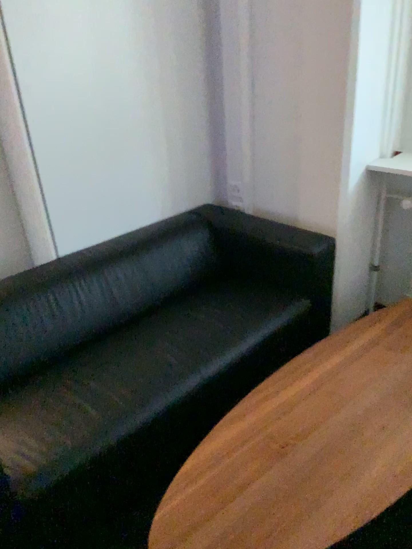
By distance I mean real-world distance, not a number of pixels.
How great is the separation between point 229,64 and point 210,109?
9.7 inches

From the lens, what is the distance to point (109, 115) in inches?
81.3

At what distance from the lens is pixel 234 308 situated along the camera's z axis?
6.70 feet

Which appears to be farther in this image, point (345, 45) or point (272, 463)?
point (345, 45)

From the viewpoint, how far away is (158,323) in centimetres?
200

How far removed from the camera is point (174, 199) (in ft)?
8.18

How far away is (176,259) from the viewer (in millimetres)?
2238

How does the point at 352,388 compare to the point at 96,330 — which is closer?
the point at 352,388

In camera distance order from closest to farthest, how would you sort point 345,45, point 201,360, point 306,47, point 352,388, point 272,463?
point 272,463, point 352,388, point 201,360, point 345,45, point 306,47

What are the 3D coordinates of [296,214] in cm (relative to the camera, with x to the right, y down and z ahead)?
(48, -28, 242)

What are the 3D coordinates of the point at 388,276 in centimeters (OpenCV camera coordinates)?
(104, 5, 261)

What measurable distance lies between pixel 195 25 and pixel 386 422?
1963mm

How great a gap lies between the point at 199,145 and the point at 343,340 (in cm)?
132

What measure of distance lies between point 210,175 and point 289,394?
4.86 feet

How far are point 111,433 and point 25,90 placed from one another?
132 centimetres

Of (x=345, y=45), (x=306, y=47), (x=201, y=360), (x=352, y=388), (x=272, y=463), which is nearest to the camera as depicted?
(x=272, y=463)

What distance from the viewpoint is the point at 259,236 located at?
2.24 meters

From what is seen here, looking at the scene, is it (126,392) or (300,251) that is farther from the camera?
(300,251)

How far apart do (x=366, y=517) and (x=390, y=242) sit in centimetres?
167

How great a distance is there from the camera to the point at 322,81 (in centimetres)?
202

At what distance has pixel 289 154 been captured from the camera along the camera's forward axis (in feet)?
7.59

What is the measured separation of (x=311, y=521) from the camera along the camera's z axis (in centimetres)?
115

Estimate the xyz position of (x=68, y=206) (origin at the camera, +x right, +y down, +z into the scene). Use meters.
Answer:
(-0.61, -0.28, 2.07)
